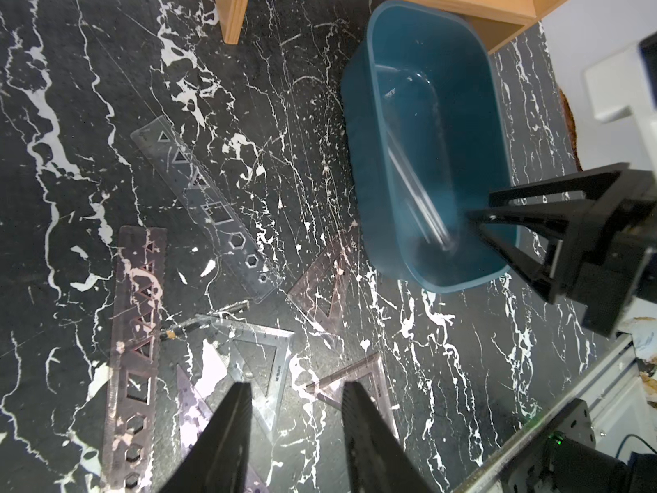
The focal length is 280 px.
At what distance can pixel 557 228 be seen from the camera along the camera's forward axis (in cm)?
22.3

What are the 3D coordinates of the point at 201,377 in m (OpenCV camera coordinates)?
(-0.099, 0.095, 0.205)

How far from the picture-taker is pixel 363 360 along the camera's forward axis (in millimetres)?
279

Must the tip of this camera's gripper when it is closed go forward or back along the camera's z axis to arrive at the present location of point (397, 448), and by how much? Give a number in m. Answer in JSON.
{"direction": "back", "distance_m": 0.029}

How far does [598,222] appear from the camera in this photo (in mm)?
193

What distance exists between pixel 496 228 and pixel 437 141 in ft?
0.39

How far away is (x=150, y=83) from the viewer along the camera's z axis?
0.658 ft

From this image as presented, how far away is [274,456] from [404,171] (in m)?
0.29

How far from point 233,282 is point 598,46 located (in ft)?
2.20

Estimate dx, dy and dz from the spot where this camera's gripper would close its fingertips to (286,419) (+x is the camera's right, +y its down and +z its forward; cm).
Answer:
(-2.7, 9.1, 14.1)

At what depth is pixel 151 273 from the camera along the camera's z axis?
0.631ft

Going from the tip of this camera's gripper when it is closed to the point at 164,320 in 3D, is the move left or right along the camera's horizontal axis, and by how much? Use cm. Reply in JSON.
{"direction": "left", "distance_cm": 11.4}

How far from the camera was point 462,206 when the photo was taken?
1.129 ft

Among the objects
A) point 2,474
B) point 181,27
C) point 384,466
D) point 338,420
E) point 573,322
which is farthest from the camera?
point 573,322

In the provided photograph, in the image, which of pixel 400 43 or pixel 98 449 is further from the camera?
pixel 400 43

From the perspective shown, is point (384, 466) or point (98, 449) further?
point (98, 449)

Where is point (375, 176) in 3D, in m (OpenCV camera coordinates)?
(0.039, -0.057, 0.241)

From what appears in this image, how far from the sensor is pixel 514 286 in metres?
0.41

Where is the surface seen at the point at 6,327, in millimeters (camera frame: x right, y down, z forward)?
(-201, 47, 151)

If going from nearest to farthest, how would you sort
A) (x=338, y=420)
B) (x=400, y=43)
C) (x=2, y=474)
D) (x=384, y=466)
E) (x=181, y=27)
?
(x=384, y=466) → (x=2, y=474) → (x=181, y=27) → (x=338, y=420) → (x=400, y=43)

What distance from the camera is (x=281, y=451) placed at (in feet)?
0.76

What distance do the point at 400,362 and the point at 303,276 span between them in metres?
0.14

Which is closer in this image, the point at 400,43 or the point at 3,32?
the point at 3,32

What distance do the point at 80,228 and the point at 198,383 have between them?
0.14 metres

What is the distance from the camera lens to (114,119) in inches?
7.36

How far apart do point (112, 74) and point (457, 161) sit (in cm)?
34.9

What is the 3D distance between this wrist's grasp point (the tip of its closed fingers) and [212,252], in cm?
15.4
